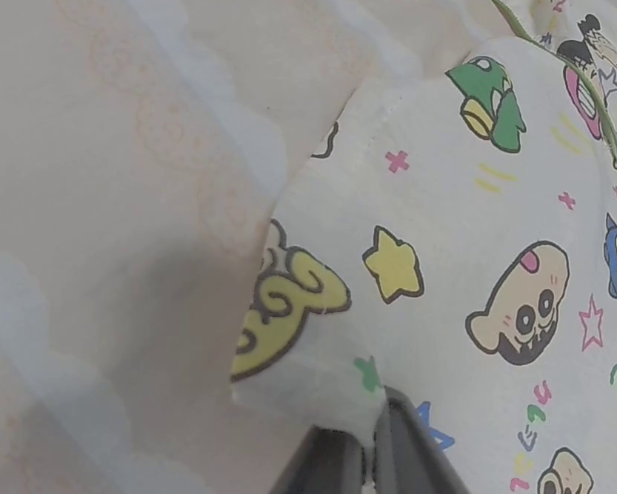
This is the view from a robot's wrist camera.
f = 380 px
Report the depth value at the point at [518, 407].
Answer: around 10.4cm
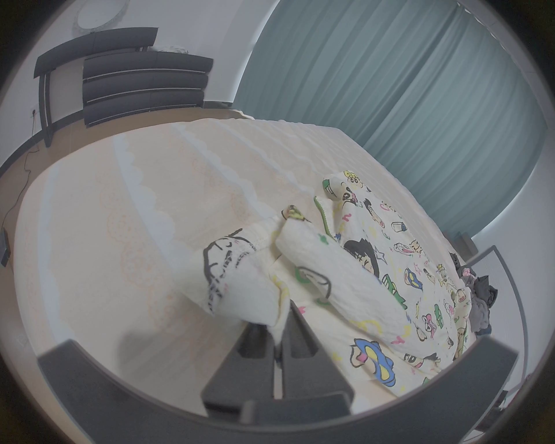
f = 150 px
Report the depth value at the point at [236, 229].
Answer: around 10.3cm
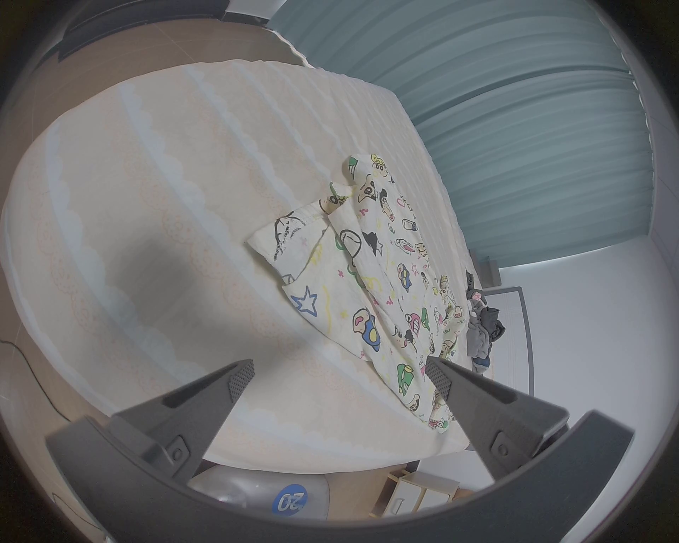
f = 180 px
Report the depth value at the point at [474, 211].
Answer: around 138.8cm
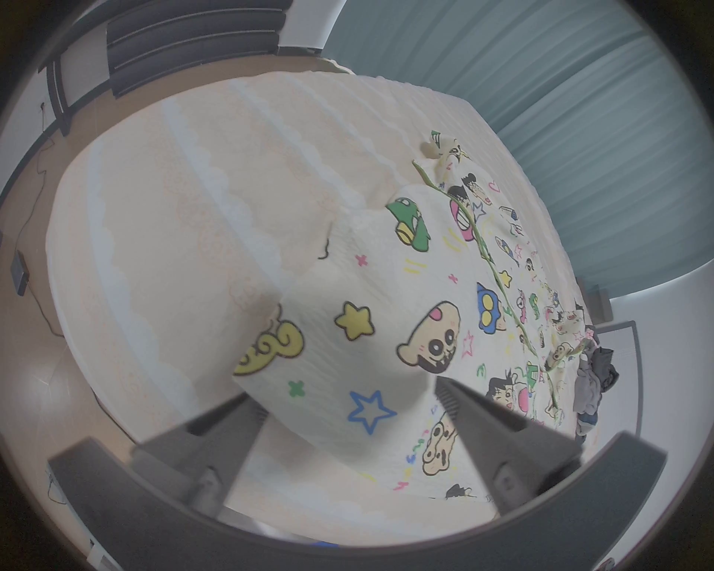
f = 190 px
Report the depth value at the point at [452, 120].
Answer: around 37.9cm
